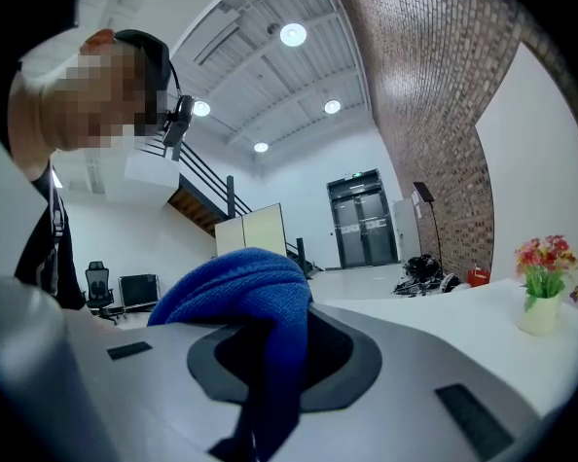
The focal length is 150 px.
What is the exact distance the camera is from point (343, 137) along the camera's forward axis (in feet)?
17.47

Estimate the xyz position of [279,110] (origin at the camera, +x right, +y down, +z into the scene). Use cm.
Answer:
(-34.9, -467.6, 474.6)

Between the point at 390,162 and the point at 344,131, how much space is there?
2.31 m

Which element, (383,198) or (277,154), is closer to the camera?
(383,198)

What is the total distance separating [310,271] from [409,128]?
5.14 m

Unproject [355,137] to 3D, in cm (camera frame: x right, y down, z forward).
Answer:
(271.1, -379.7, 509.2)

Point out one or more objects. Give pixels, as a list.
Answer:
- cloth (244,299)

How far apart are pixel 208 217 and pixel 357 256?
5.33 metres

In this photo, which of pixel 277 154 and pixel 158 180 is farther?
pixel 277 154

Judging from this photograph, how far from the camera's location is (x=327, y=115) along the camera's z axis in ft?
17.62

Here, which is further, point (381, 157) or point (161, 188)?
point (381, 157)

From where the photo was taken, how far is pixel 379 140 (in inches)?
181.91

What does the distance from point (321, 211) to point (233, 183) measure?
351.9 cm

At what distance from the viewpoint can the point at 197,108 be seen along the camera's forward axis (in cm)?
321.6

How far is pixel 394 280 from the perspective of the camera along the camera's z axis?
2.92 metres

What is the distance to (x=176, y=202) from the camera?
3670mm

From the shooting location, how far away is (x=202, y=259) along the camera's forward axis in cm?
437.0

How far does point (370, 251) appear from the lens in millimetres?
5017
